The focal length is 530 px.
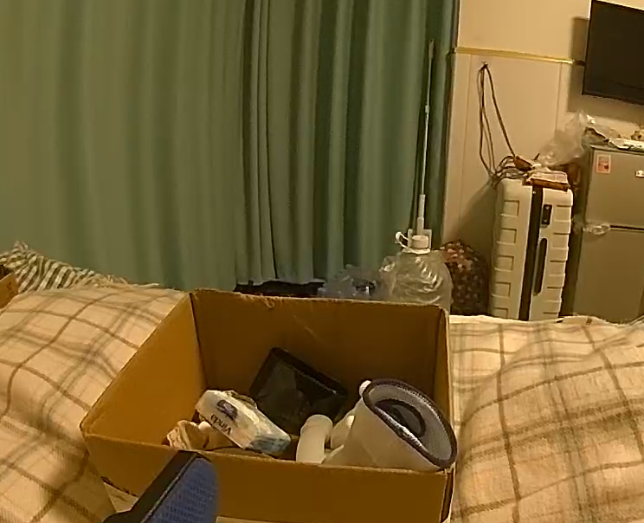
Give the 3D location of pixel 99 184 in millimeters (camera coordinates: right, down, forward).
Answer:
(-628, -218, 1388)

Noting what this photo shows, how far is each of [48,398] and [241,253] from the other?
84.44 inches

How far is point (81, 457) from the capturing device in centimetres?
35.8

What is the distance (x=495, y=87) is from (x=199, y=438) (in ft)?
7.017

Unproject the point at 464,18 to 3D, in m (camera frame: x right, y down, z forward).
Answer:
(0.570, -1.075, 2.111)

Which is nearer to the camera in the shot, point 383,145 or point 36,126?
point 36,126

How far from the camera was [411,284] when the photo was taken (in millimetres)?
1788

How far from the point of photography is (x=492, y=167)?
7.334 ft

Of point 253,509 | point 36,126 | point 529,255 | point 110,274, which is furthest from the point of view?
point 529,255

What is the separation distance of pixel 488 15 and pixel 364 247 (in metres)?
1.192

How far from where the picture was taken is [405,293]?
1.792 metres

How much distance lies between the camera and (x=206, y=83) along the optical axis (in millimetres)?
1987

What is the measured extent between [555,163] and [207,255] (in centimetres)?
149.3

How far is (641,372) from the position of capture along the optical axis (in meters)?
0.356

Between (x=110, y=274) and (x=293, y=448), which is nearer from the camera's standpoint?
(x=293, y=448)

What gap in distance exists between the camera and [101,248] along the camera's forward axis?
142.1 centimetres

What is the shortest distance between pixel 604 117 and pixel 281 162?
1.467 metres

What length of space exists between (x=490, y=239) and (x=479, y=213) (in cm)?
12.8

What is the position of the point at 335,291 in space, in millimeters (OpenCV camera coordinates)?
(51, 114, 2049)

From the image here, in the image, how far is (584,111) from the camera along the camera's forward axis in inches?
80.70

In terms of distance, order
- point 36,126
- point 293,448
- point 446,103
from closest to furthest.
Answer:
point 293,448, point 36,126, point 446,103

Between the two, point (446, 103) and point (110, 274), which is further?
point (446, 103)

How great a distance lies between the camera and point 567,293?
6.366 ft
